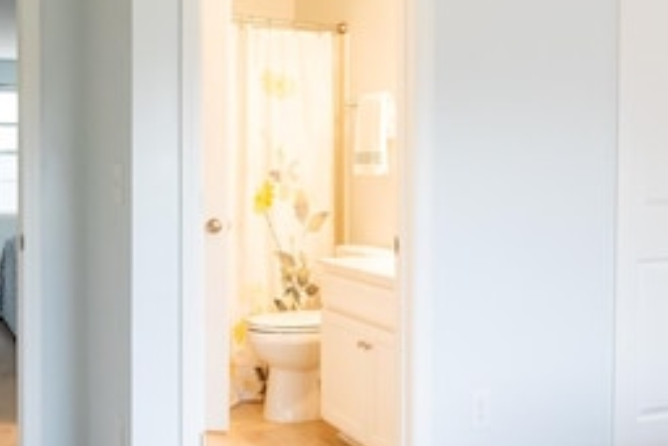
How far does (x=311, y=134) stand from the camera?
468 cm

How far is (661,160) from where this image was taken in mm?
3352

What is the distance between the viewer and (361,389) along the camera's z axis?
369 centimetres

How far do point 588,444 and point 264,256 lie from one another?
6.33ft

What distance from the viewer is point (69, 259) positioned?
10.9 feet

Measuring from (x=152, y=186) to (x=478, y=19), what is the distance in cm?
116

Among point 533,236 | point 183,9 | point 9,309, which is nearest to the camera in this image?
point 183,9

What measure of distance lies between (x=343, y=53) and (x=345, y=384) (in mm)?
1724

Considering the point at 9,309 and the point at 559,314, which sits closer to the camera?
the point at 559,314

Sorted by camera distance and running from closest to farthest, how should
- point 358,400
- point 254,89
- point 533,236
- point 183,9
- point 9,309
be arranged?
point 183,9 → point 533,236 → point 358,400 → point 254,89 → point 9,309

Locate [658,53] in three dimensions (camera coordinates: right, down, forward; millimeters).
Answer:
(1165, -607, 3331)

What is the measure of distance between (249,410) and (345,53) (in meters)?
1.80

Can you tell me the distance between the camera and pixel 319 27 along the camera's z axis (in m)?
4.70

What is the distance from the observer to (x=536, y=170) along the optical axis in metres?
3.08

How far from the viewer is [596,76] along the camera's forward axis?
3165 millimetres

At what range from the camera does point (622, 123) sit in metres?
3.21

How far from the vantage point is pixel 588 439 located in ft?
10.5

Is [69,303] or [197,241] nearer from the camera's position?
[197,241]

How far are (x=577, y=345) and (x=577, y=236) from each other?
1.22 ft

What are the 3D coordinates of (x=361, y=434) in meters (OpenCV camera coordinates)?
(0.11, 0.83, 3.71)

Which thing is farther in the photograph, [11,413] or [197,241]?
[11,413]

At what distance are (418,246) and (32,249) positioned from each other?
1323mm

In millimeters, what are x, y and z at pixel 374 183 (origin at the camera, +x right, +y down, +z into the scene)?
(198, -187, 4531)
